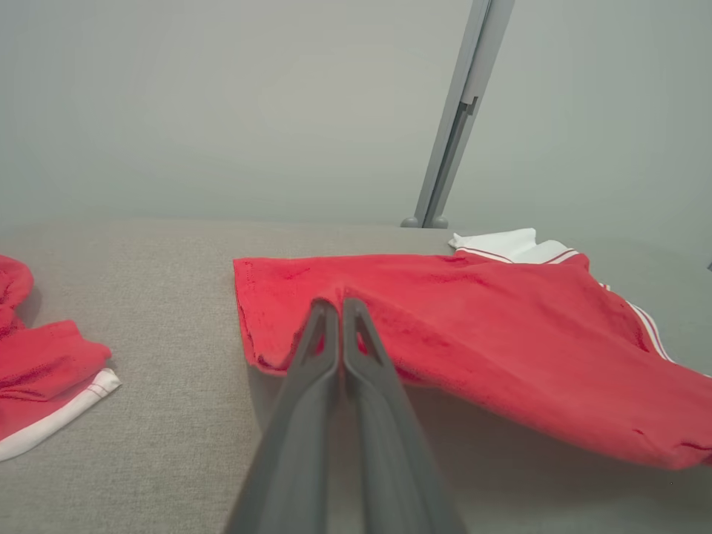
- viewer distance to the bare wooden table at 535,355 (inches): Bare wooden table not found
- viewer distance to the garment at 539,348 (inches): 13.5
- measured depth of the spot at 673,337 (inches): 16.1
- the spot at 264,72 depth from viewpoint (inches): 24.5
